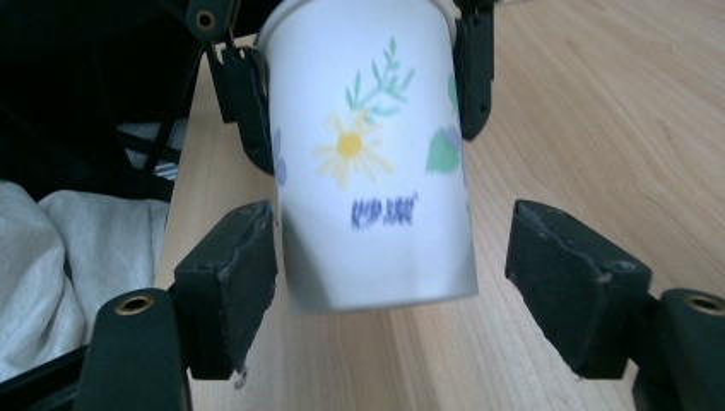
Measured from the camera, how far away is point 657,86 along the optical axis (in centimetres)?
27.4

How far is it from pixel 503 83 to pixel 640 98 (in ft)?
0.32

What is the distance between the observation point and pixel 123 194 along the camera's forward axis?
0.34 m

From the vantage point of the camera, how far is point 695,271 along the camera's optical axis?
0.19 meters

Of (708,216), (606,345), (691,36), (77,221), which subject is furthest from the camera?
(691,36)

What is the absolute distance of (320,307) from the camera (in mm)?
92

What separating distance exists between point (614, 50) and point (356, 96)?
0.32 metres

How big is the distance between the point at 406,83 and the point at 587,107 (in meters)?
0.24

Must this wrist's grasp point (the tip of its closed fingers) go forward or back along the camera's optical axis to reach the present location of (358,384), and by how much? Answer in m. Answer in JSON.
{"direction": "forward", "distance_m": 0.068}

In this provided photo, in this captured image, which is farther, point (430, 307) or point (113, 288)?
point (113, 288)

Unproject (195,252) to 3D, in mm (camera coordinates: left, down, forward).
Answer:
(32, 9, 72)

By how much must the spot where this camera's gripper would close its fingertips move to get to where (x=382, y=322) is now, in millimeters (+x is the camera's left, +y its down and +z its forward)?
(-2, 56, 86)

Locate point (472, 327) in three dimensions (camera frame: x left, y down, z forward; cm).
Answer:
(-5.7, 6.2, 18.9)

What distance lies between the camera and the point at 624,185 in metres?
0.23

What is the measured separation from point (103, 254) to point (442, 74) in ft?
0.85

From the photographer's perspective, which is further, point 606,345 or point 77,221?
point 77,221

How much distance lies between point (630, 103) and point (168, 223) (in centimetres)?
34.5

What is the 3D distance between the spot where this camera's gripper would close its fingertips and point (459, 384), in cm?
10.5

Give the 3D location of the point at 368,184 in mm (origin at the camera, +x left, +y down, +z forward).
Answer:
(-2, -5, 92)

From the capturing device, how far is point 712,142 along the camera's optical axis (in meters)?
0.23

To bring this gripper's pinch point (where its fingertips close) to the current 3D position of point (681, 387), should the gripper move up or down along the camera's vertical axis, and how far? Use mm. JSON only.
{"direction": "down", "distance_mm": 19}

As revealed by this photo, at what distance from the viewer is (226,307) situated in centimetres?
6.7

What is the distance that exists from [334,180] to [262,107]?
0.131 feet

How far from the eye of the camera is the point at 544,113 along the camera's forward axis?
27.6cm

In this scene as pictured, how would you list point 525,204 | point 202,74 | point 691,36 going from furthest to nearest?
point 202,74 > point 691,36 > point 525,204

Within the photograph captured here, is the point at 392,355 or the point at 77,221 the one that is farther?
the point at 77,221

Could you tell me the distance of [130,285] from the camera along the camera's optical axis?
0.24m
